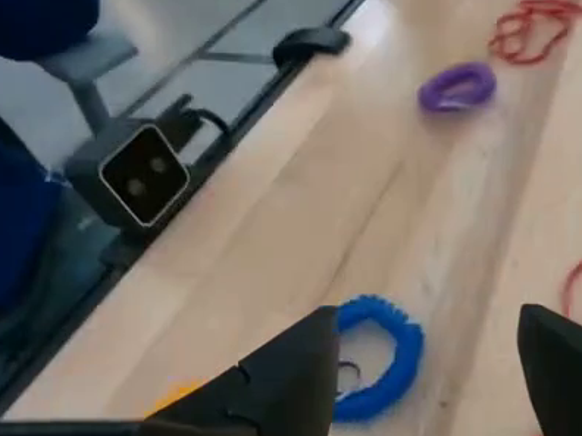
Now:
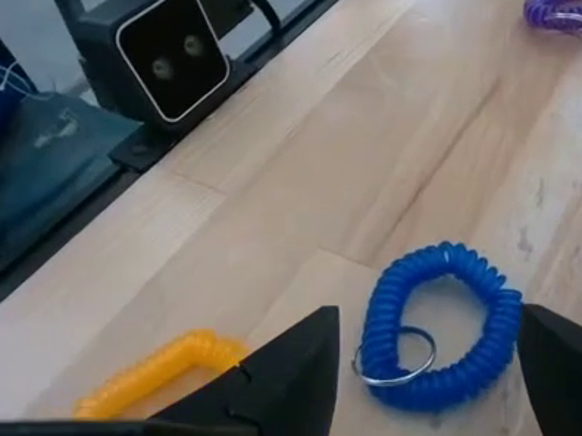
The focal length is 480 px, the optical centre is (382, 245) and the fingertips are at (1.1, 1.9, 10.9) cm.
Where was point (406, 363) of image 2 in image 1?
[341, 387]
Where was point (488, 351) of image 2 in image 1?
[398, 372]
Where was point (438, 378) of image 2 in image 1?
[363, 395]
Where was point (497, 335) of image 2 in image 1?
[404, 360]
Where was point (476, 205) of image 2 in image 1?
[388, 262]
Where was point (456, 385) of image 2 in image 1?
[376, 399]
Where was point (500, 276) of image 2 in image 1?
[404, 315]
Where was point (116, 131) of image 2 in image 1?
[103, 237]
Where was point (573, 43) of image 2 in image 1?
[458, 119]
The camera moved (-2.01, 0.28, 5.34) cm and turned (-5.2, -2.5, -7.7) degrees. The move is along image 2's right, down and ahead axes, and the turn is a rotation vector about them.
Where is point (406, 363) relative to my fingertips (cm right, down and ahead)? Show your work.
Match in image 1: (341, 387)
Lens distortion: small
Corrected for the turn = (341, 387) rotated by (5.2, 2.5, 7.7) degrees = (347, 335)
Parallax in x = 347 - 406 = -59 px
Pixels from centre = 347 - 382 = -35 px
Depth = (focal length * move right - pixels from centre * move ahead) / parallax = (480 * (-2.01) - (-35) * 5.34) / (-59) = (-964.8 - (-186.9)) / (-59) = -777.9 / (-59) = 13.2 cm
Right of the camera = (x - centre x) * depth / focal length = (406 - 382) * 13.2 / 480 = 0.7 cm
Down from the camera = (y - centre y) * depth / focal length = (363 - 245) * 13.2 / 480 = 3.2 cm
From the fingertips = (right, down, depth) - fingertips = (0.7, 3.2, 13.2) - (1.1, 1.9, 10.9) = (-0.4, 1.3, 2.3) cm
Between the fingers? no
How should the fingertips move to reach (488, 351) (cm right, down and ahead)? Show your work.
Match in image 1: (398, 372)
Lens distortion: small
Corrected for the turn = (398, 372) rotated by (5.2, 2.5, 7.7) degrees = (404, 329)
Parallax in x = 404 - 488 = -84 px
Pixels from centre = 404 - 382 = 22 px
Depth = (focal length * move right - pixels from centre * move ahead) / parallax = (480 * (-2.01) - 22 * 5.34) / (-84) = (-964.8 - 117.48) / (-84) = -1082.28 / (-84) = 12.9 cm
Right of the camera = (x - centre x) * depth / focal length = (488 - 382) * 12.9 / 480 = 2.8 cm
Down from the camera = (y - centre y) * depth / focal length = (351 - 245) * 12.9 / 480 = 2.8 cm
From the fingertips = (right, down, depth) - fingertips = (2.8, 2.8, 12.9) - (1.1, 1.9, 10.9) = (1.7, 0.9, 2.0) cm
Between the fingers? no
